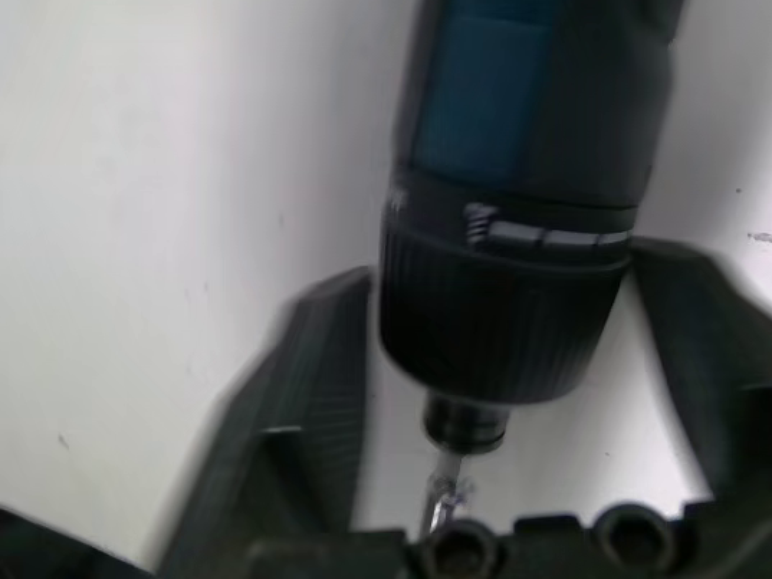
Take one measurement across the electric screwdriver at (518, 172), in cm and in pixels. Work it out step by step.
Physical span ≈ 4.1 cm
Edges: (395, 148), (640, 197)
Apparent span = √((640 - 395)² + (197 - 148)²) = 250 px
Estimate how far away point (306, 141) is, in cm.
13.1
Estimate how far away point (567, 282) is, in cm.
8.5
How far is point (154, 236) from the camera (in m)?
0.146
